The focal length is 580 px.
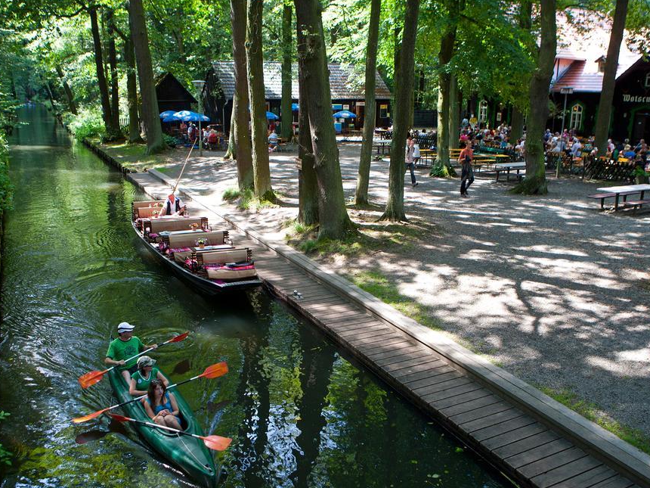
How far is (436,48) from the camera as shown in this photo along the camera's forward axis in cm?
2546

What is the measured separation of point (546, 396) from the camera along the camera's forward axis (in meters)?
8.11

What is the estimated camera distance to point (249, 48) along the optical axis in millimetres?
17545

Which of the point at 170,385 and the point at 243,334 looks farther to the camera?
the point at 243,334

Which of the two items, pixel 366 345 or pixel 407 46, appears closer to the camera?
pixel 366 345

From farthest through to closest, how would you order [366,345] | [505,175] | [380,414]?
[505,175] > [366,345] > [380,414]

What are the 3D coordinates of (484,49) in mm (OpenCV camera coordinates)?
(5737, -7019, 21340)

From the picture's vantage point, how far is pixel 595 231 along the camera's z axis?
50.8 feet

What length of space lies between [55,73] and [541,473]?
53925 millimetres

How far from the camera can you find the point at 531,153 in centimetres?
2022

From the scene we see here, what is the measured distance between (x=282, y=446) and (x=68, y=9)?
2979 cm

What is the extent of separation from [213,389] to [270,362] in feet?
4.33

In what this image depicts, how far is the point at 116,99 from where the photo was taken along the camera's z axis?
1509 inches

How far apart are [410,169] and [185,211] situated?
28.9 feet

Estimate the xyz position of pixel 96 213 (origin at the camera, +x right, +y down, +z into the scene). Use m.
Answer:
(-8.54, -1.13, 21.54)

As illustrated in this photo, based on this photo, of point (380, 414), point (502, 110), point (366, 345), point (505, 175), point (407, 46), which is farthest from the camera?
point (502, 110)

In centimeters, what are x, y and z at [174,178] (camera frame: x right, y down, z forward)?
(-692, -303, 2671)

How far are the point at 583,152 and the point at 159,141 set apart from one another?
2216 centimetres

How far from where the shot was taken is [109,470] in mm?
7597

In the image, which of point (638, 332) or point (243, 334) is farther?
point (243, 334)

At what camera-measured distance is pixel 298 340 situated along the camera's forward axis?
11.4 m

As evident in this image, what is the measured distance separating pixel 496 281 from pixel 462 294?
3.34 feet

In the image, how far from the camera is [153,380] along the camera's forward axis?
861cm
